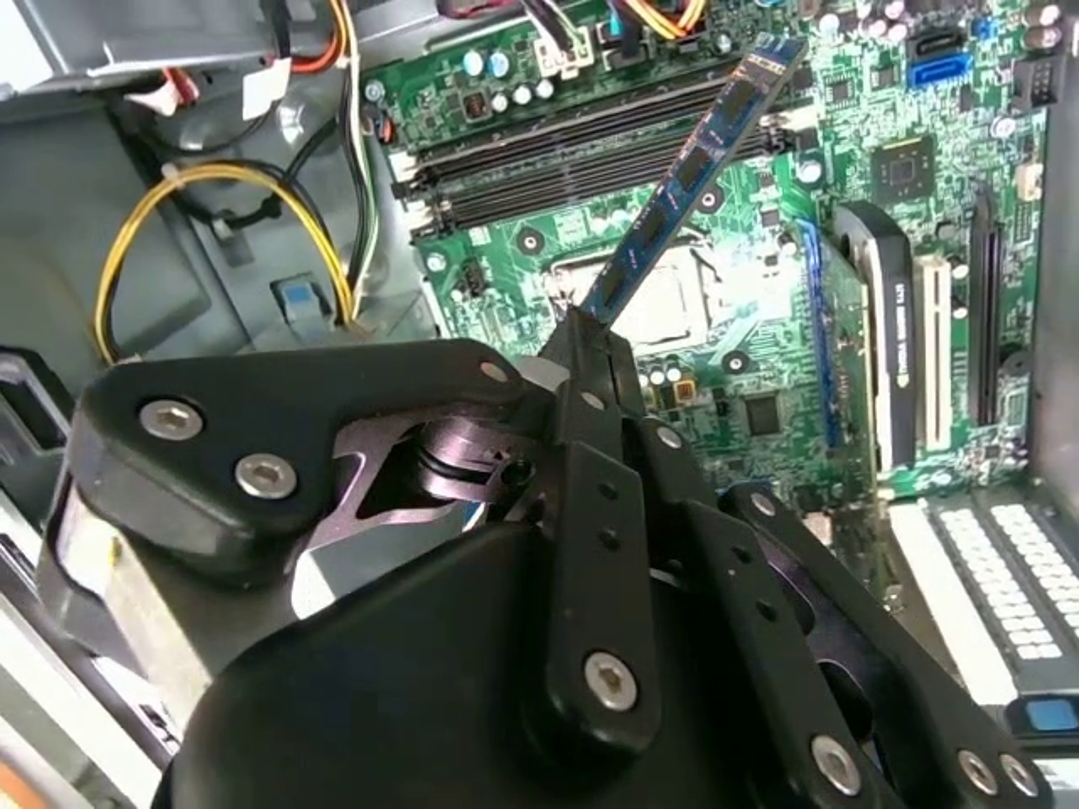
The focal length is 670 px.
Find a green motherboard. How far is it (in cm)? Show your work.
Pixel: (526, 152)
Edges: (420, 256), (1037, 256)
Span in the image = 1037 − 420 = 617 px
Physical span ≈ 24.9 cm
Distance = focal length × physical span ÷ span in the image = 670 × 24.9 ÷ 617 = 27.0 cm
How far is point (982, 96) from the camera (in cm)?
23.3
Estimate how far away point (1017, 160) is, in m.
0.24
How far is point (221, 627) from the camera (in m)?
0.07
